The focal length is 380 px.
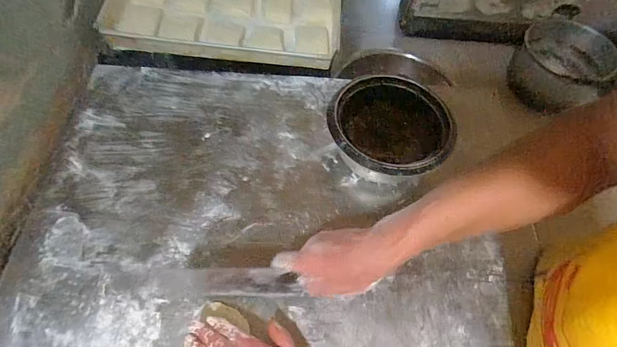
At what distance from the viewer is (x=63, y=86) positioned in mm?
672

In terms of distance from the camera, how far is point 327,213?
58.7 centimetres

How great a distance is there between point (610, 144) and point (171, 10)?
74.9 centimetres

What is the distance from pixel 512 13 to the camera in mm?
1809

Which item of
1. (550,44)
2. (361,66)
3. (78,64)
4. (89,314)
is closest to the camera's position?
(89,314)

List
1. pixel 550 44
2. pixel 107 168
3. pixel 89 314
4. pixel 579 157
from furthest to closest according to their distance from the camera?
pixel 550 44 → pixel 107 168 → pixel 89 314 → pixel 579 157

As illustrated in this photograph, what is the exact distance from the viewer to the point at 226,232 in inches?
22.17

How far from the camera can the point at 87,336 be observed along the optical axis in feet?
1.58

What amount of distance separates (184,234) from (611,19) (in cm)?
207.3

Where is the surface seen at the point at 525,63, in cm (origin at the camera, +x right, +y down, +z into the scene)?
(99.1, -49.9, 171.3)

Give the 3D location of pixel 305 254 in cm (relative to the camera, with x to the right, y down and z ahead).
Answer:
(-0.3, 8.7, 40.6)

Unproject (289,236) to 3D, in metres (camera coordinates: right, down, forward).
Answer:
(-0.028, 0.094, 0.566)

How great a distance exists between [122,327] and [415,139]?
1.702ft

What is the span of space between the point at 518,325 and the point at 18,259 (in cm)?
69.8

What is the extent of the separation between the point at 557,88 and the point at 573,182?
5.091 ft

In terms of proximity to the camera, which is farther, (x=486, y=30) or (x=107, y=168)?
(x=486, y=30)

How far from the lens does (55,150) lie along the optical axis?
2.036 feet

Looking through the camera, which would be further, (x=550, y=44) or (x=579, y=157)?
(x=550, y=44)

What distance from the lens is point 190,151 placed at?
2.078 feet

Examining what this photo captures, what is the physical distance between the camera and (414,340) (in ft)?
1.64

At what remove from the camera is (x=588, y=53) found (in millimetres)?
1749

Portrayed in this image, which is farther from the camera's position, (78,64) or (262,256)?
(78,64)

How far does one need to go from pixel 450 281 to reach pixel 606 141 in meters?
0.28
